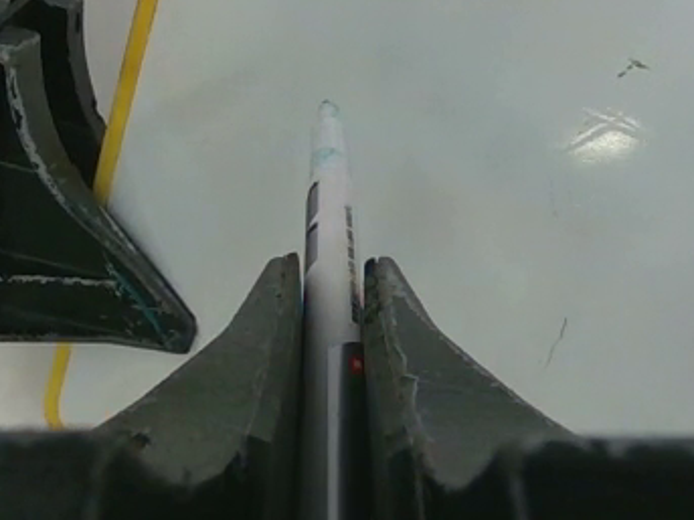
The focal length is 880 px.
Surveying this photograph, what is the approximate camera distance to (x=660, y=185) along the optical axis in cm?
23.4

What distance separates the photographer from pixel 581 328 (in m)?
0.26

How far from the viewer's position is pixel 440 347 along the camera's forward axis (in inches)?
4.04

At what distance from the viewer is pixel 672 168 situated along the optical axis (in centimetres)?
23.1

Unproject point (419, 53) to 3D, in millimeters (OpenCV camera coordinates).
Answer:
(21, -59, 244)

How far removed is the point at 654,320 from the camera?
0.25 meters

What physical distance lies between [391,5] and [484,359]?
0.368ft

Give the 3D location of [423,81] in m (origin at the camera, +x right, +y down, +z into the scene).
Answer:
(0.022, -0.051, 0.247)

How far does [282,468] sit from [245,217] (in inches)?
8.01

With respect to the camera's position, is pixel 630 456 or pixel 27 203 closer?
pixel 630 456

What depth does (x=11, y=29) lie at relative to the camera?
253mm

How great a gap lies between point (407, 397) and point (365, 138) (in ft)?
0.59

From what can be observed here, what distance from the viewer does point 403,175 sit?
0.856ft

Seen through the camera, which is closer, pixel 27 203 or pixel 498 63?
pixel 498 63

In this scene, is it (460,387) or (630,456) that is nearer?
(630,456)

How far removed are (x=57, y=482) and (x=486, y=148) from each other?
22.3 cm

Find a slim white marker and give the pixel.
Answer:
(324,172)

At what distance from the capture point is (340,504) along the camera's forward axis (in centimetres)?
9.7
